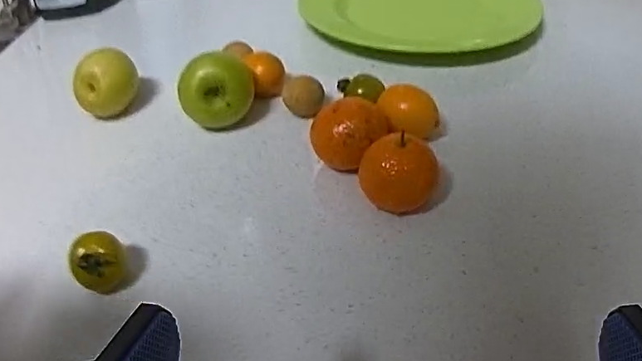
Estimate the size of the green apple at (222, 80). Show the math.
Actual span ~ 4.8 cm
Opposite edges: (192, 119), (240, 59)
Apparent span = sqrt((240 - 192)**2 + (119 - 59)**2) = 77 px
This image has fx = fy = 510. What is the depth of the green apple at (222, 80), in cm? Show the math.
Distance = focal length * actual span / apparent span = 510 * 4.8 / 77 = 31.8 cm
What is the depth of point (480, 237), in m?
0.26
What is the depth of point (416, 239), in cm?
25.6
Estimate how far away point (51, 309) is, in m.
0.21
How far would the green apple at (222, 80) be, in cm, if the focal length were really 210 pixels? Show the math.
Distance = focal length * actual span / apparent span = 210 * 4.8 / 77 = 13.1 cm
